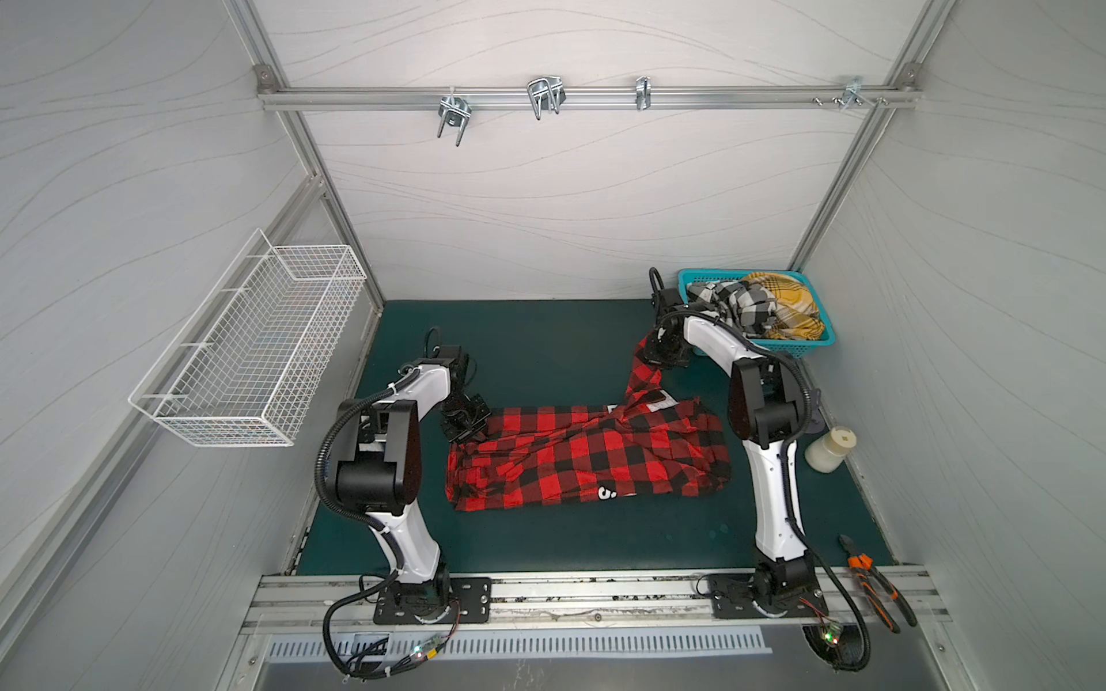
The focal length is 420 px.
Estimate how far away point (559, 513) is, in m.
0.854
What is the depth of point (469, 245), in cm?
112.0
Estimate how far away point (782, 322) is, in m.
1.086
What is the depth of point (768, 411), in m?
0.632
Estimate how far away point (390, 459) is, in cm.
50.1
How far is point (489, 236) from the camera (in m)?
1.101
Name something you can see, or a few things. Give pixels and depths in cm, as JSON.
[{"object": "orange handled pliers", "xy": [855, 558], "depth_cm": 78.3}, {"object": "yellow plaid shirt", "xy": [796, 316], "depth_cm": 106.9}]
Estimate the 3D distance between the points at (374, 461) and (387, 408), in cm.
6.7
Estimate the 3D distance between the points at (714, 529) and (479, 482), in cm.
48.3
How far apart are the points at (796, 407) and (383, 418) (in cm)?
59.5
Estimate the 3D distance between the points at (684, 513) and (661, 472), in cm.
8.9
